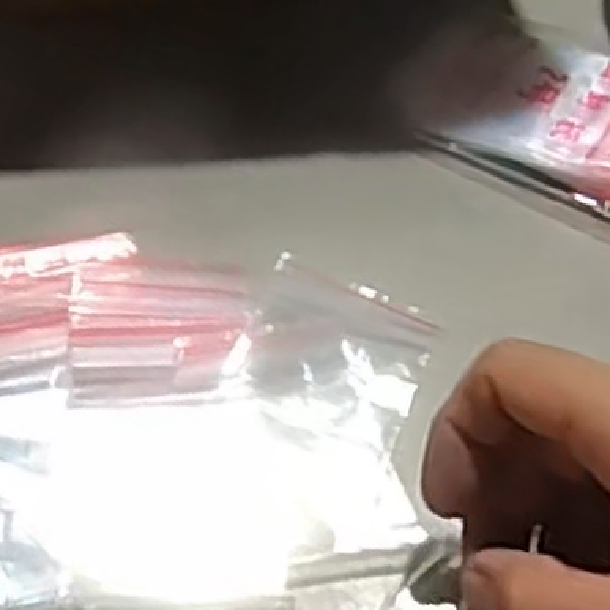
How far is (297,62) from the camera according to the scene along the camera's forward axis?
527mm

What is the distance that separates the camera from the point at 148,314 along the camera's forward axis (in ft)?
1.221

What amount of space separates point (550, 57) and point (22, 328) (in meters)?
0.248

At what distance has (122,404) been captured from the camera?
0.358m

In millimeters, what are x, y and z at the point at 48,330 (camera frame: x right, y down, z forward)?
(-84, 9, 362)

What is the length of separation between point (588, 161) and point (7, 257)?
216 millimetres

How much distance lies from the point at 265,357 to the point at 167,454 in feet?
0.151

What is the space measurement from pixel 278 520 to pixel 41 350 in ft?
0.303

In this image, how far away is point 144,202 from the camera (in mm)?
411

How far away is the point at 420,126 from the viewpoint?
0.447 m

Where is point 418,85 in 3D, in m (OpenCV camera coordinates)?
(0.047, -0.091, 0.461)

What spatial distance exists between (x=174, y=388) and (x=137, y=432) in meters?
0.019

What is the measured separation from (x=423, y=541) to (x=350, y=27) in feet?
0.886

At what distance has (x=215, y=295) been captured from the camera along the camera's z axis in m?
0.381

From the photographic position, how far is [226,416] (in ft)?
1.178

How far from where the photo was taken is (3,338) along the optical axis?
0.359 metres

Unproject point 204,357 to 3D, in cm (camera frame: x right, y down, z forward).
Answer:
(-3.3, 1.7, 36.8)

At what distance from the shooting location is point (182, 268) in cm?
38.5
